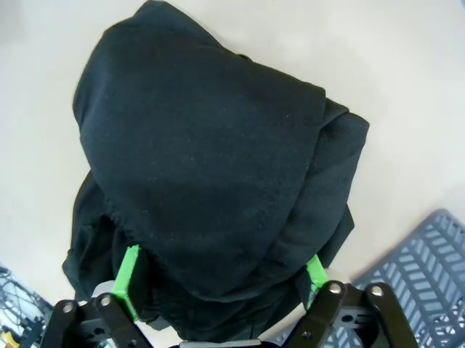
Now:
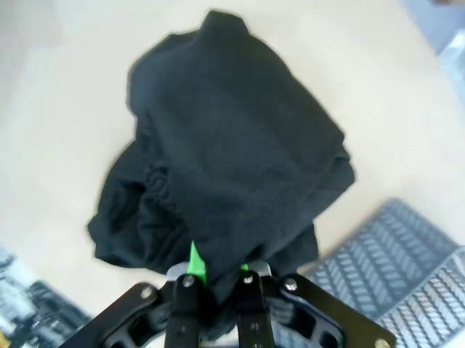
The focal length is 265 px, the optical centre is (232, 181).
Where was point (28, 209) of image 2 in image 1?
[12, 221]
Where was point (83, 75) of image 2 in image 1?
[47, 65]
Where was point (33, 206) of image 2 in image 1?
[16, 217]
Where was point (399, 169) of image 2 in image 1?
[442, 168]
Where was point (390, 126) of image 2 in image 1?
[435, 115]
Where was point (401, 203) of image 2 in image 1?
[444, 210]
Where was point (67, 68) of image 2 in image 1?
[32, 60]
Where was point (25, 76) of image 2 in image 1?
out of view
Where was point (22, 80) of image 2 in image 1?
out of view
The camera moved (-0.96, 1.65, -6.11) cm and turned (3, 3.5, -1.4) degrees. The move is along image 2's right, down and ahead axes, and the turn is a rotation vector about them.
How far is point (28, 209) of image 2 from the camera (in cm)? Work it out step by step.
Match in image 1: (12, 221)
Lens distortion: too large to triangulate
Estimated depth ≈ 28.4 cm
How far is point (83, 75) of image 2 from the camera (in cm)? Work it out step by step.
Match in image 1: (47, 65)
Lens distortion: too large to triangulate
Estimated depth ≈ 22.0 cm
